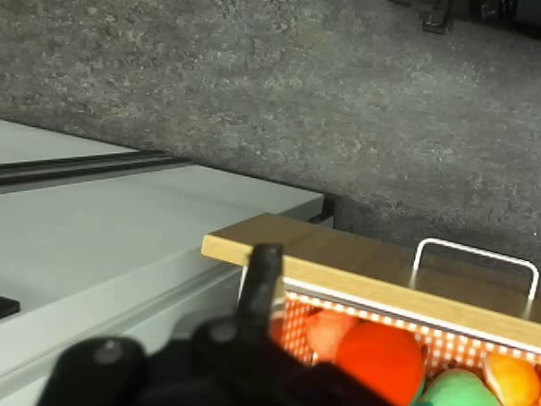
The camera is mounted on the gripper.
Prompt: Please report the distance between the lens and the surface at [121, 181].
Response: Close to 106 cm.

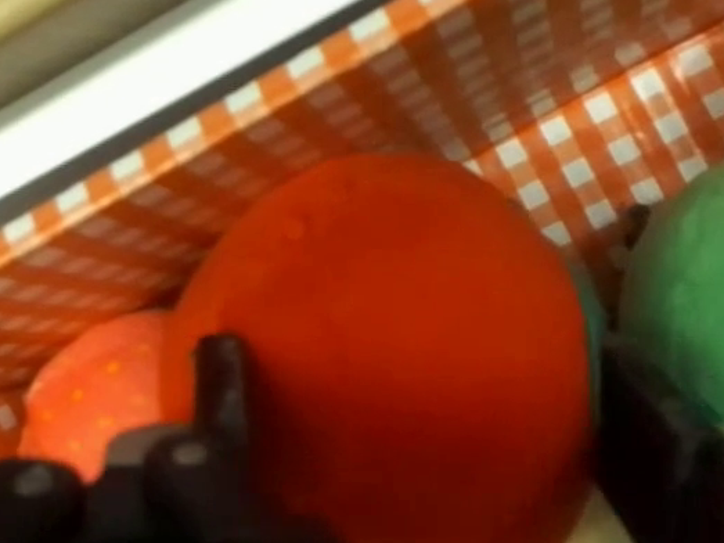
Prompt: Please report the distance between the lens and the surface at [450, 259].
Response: Close to 15 cm.

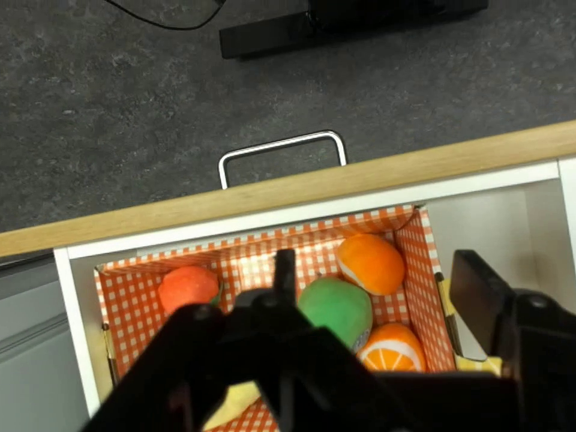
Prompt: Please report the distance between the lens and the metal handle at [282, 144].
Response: Close to 36 cm.

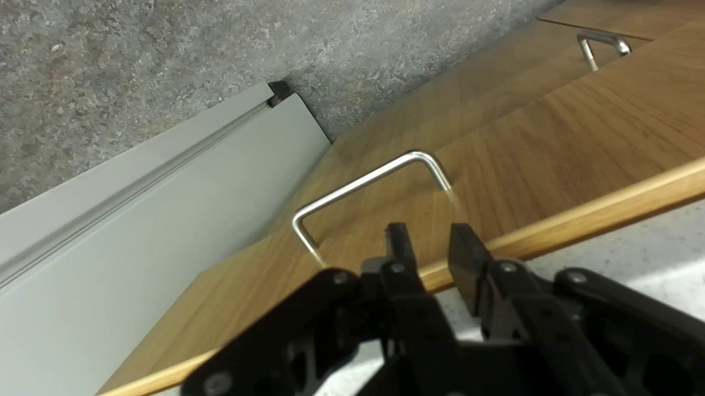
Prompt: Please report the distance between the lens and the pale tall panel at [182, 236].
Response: Close to 51 cm.

